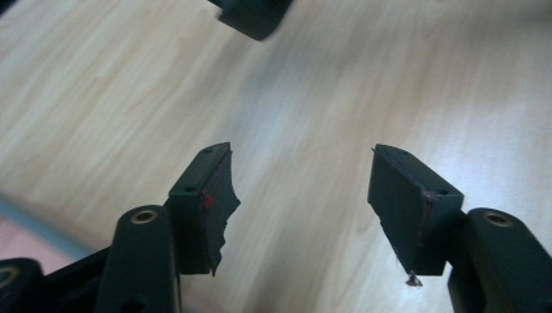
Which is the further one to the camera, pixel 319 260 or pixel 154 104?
pixel 154 104

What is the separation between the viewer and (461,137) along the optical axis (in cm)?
21.0

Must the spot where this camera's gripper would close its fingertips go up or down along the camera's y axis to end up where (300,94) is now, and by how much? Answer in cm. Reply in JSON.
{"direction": "up", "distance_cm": 6.1}

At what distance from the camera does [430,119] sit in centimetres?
21.9

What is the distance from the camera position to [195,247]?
0.249ft

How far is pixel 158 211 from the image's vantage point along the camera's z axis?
7.3 centimetres

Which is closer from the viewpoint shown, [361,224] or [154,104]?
[361,224]

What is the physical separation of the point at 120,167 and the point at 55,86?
0.13m

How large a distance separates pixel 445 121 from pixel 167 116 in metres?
0.23

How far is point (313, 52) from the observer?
0.26 meters

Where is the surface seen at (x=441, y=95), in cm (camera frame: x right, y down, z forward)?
(13.3, -4.9, 22.6)

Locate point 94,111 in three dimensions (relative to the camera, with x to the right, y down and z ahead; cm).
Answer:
(-17.2, -4.3, 26.6)

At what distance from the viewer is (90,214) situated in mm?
223

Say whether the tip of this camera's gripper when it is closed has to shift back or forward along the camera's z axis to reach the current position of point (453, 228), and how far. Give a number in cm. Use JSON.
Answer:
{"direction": "back", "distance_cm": 4.1}

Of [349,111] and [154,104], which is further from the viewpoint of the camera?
[154,104]

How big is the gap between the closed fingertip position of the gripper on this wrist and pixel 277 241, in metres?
0.10

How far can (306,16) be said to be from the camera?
0.28 metres

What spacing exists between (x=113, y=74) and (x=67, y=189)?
0.394 feet

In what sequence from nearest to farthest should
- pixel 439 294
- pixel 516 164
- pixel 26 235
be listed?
pixel 439 294
pixel 516 164
pixel 26 235

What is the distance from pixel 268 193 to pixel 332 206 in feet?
0.15

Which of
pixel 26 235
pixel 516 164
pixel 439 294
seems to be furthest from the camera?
pixel 26 235

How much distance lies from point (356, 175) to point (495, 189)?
93 mm

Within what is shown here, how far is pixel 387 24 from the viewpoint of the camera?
0.26 metres

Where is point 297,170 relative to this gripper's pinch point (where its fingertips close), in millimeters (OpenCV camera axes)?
(7, 3, 102)

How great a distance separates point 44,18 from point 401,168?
43.4cm

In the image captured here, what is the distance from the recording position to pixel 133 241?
0.202ft

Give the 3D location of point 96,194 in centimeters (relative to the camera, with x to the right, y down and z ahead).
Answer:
(-14.6, 3.1, 22.9)
